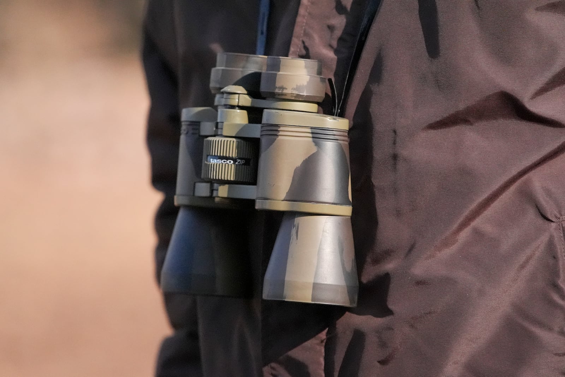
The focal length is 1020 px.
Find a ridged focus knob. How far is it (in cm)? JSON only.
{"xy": [229, 160], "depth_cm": 74.9}
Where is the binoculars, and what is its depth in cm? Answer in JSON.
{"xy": [264, 176], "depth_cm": 71.6}
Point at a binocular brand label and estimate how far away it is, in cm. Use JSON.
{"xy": [229, 160], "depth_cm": 74.9}
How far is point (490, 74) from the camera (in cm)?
69.6
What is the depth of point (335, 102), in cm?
74.2
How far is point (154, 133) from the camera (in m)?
0.931
